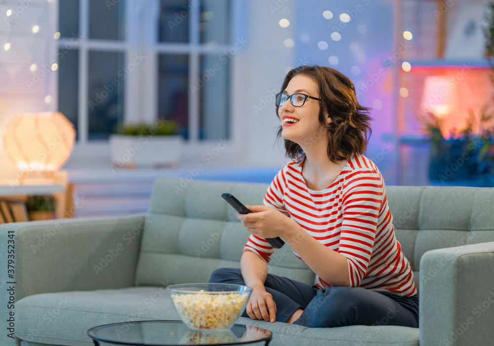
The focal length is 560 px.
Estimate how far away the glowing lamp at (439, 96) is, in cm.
292.4
